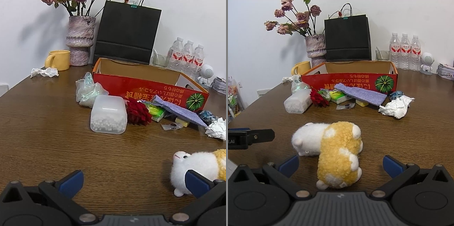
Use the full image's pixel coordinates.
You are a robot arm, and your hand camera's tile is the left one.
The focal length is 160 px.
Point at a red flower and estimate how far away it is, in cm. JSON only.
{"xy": [137, 112], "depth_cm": 30.9}
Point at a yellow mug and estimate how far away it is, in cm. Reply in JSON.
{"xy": [58, 59], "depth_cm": 53.7}
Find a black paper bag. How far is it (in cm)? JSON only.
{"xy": [128, 30], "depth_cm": 59.1}
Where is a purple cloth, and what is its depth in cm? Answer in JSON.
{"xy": [179, 112], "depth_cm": 35.2}
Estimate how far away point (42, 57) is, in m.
0.70
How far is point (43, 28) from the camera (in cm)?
60.4
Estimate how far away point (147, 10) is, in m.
0.54
